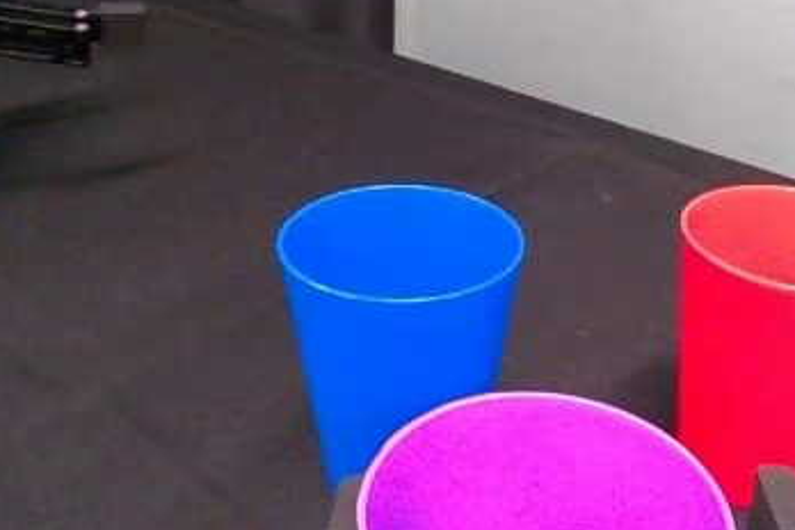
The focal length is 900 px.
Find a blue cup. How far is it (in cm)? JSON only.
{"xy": [398, 268], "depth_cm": 27.1}
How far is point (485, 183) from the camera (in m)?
0.46
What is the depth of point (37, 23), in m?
0.36
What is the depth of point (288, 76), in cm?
58.6
